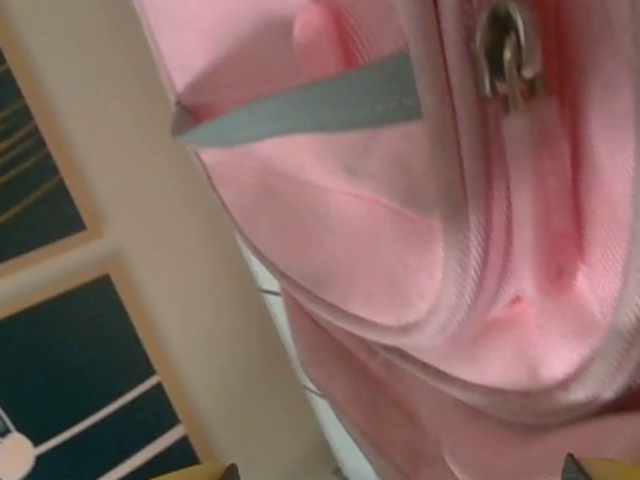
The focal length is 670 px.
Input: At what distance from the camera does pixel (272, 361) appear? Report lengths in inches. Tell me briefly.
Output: Estimated at 25.7 inches.
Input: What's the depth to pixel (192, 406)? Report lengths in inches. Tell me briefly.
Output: Around 25.1 inches.
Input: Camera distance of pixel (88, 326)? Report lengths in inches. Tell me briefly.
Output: Maybe 24.1 inches.
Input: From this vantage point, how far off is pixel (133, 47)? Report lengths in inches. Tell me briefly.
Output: Maybe 24.3 inches.
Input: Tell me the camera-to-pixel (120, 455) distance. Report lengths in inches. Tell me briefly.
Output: Estimated at 24.4 inches.
